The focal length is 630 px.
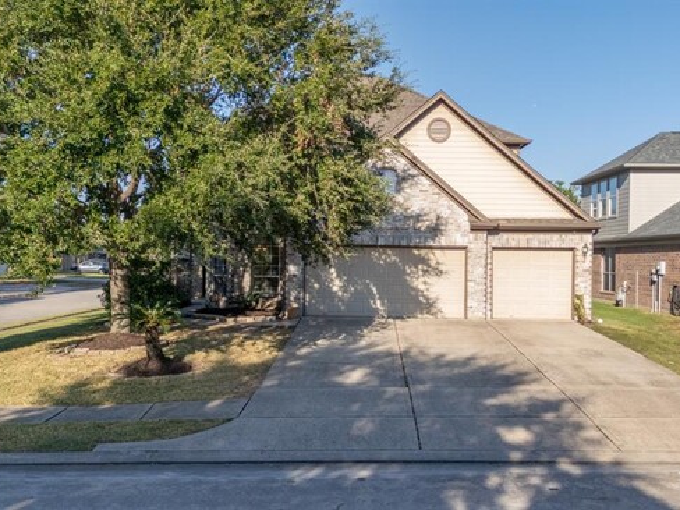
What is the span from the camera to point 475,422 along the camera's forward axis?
859cm

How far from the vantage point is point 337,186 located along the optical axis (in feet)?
37.4

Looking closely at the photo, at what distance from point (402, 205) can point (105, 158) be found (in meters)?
10.3

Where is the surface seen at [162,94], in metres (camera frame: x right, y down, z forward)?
(-2.63, -2.38, 9.36)

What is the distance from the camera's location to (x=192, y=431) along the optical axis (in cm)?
821

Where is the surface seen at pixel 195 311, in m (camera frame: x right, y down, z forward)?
(-4.49, 1.76, 19.68)

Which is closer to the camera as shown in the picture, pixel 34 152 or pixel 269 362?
pixel 34 152

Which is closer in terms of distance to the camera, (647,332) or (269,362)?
(269,362)

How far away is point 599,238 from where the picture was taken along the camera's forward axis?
1080 inches

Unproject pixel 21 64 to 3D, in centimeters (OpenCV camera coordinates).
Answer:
(-509, -304, 1011)

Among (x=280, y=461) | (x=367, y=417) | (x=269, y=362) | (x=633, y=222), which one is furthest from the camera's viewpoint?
(x=633, y=222)

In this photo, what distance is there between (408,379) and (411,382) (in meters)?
0.20

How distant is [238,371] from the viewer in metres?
11.8

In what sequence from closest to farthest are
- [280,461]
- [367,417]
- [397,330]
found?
[280,461] < [367,417] < [397,330]

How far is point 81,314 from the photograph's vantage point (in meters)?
23.4

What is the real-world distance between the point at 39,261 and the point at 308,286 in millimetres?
9636

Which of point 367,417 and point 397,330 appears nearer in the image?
point 367,417

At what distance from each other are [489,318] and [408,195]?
421cm

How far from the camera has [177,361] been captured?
12491 millimetres

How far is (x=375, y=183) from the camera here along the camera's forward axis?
12099mm

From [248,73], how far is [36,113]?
3.25 meters

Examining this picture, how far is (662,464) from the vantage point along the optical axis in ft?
23.7

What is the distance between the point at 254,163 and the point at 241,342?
628 centimetres
